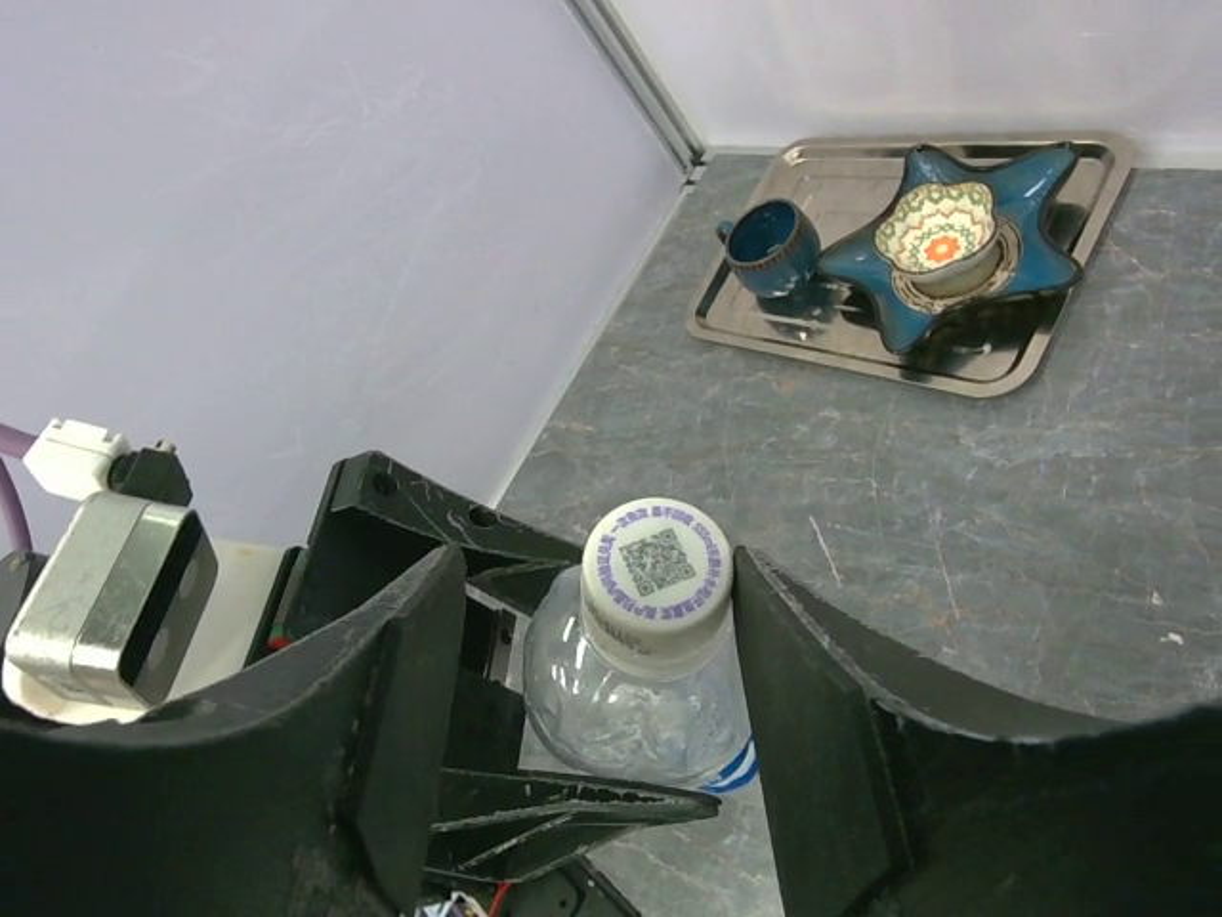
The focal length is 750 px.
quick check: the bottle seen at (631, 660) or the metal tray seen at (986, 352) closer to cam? It's the bottle.
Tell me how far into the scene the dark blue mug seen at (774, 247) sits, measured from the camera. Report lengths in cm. Close to 73.5 centimeters.
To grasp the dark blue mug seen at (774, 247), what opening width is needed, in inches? About 3.3 inches.
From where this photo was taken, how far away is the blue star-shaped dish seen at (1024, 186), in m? Estimated at 0.600 meters.
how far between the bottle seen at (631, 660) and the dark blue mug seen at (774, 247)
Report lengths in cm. Approximately 65.3 centimeters.
